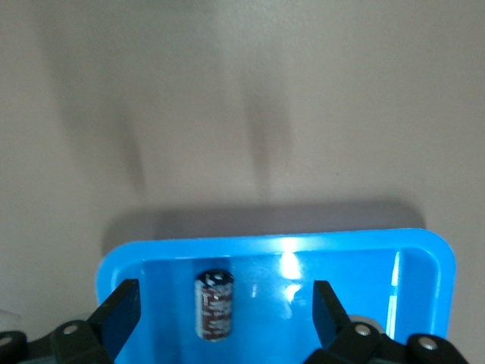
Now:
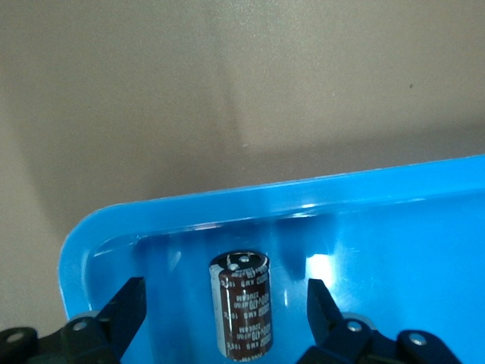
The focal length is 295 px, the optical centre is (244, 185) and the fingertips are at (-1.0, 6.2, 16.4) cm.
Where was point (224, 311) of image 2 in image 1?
[202, 310]
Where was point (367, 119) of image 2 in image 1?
[308, 192]
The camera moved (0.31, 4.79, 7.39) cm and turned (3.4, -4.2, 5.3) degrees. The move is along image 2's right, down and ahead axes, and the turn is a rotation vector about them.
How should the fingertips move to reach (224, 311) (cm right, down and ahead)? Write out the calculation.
Same point in image 1: (202, 310)
Lens distortion: small
Without the rotation = (202, 310) rotated by (-3.4, 4.2, -5.3) degrees = (236, 333)
Parallax in y = 333 - 311 = 22 px
Pixels from centre = 333 - 185 = 148 px
Depth = (focal length × move down - pixels from centre × move ahead) / parallax = (295 × 4.79 - 148 × 7.39) / 22 = (1413.05 - 1093.72) / 22 = 319.33 / 22 = 14.5 cm
Right of the camera = (x - centre x) × depth / focal length = (224 - 244) × 14.5 / 295 = -1.0 cm
Down from the camera = (y - centre y) × depth / focal length = (311 - 185) × 14.5 / 295 = 6.2 cm
Offset = (right, down, depth) - fingertips = (-1.0, 6.2, 14.5) - (-1.0, 6.2, 16.4) = (0.0, 0.0, -1.9) cm
If I closed now, would that point be between the fingertips? yes
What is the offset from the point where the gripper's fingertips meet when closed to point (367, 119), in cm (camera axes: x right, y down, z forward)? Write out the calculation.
Same point in image 1: (308, 192)
Lens distortion: small
Without the rotation = (308, 192) rotated by (-3.4, 4.2, -5.3) degrees = (332, 203)
Parallax in y = 203 - 119 = 84 px
Pixels from centre = 203 - 185 = 18 px
Depth = (focal length × move down - pixels from centre × move ahead) / parallax = (295 × 4.79 - 18 × 7.39) / 84 = (1413.05 - 133.02) / 84 = 1280.03 / 84 = 15.2 cm
Right of the camera = (x - centre x) × depth / focal length = (367 - 244) × 15.2 / 295 = 6.3 cm
Down from the camera = (y - centre y) × depth / focal length = (119 - 185) × 15.2 / 295 = -3.4 cm
Offset = (right, down, depth) - fingertips = (6.3, -3.4, 15.2) - (-1.0, 6.2, 16.4) = (7.3, -9.6, -1.2) cm
If I closed now, would that point be between the fingertips? no
